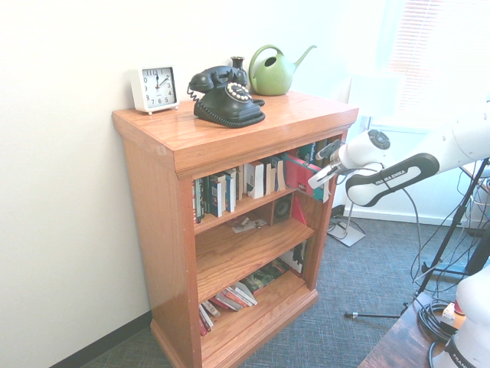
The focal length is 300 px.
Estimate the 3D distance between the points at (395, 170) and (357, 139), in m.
0.158
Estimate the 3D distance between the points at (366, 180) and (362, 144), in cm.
10.3
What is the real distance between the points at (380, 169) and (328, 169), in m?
0.163
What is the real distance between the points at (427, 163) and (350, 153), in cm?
22.6
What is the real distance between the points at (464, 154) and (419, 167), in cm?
8.7
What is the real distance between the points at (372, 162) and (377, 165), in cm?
2.0
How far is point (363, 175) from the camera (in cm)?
84.1
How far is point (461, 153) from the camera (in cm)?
65.7
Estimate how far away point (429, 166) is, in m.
0.689
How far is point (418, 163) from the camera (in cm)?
70.0
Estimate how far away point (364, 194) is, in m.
0.824
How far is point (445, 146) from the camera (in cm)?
67.0
